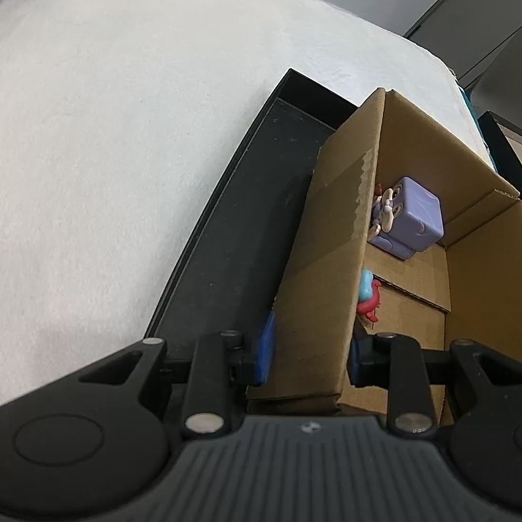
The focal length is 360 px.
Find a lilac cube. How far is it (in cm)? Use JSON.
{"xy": [418, 224], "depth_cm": 24.8}
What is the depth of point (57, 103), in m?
0.198
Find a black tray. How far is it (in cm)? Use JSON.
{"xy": [223, 282], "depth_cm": 21.0}
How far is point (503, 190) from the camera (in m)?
0.260
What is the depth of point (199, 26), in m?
0.303
